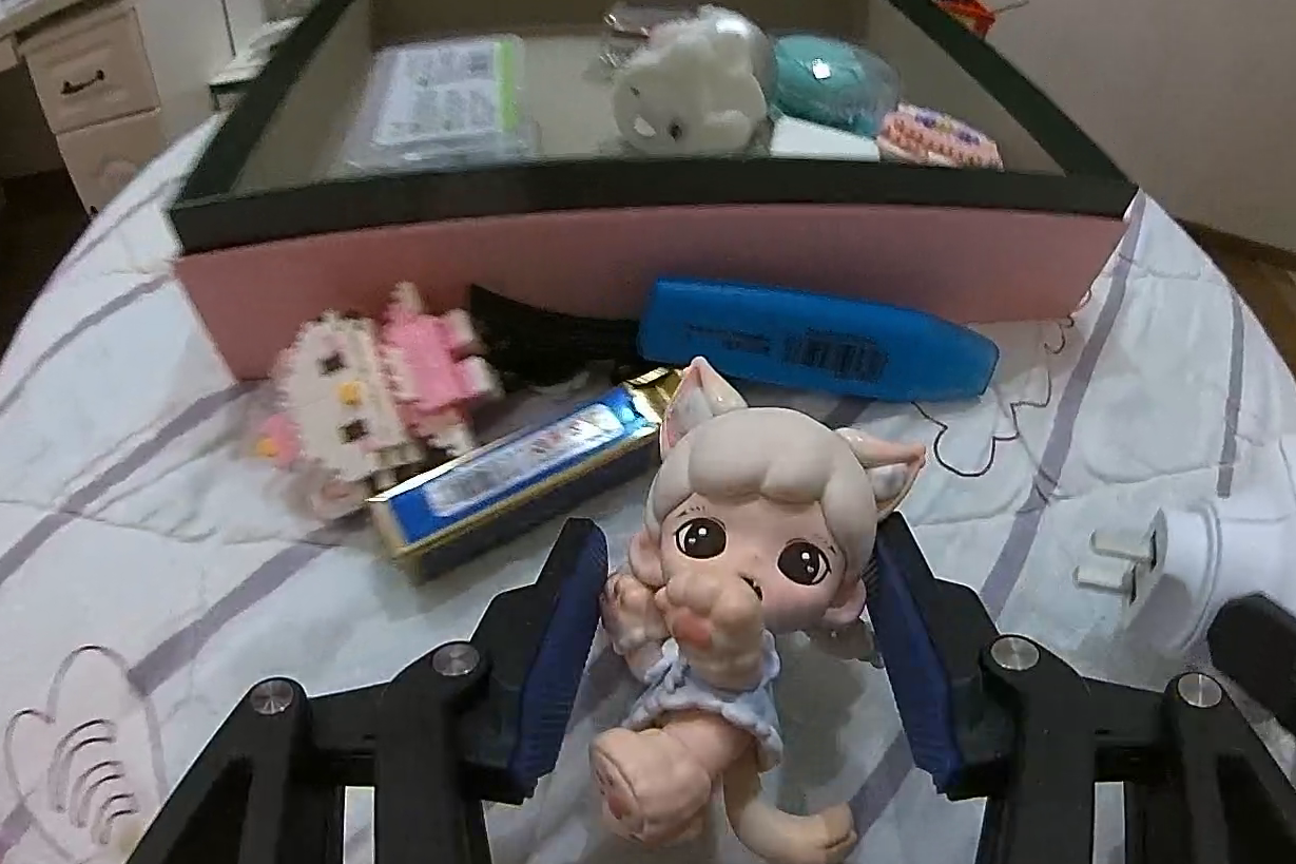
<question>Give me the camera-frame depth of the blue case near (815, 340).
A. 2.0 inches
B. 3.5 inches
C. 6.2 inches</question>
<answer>C.</answer>
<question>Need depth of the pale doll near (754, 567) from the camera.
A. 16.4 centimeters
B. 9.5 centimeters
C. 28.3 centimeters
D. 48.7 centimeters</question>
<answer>B.</answer>
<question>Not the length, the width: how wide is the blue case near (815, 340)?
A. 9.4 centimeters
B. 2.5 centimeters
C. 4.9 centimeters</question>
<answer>B.</answer>
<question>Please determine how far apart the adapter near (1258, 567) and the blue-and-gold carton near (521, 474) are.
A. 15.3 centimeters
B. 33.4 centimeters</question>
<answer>A.</answer>
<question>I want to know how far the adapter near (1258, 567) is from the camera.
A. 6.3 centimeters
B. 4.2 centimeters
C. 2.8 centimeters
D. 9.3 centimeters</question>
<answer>D.</answer>
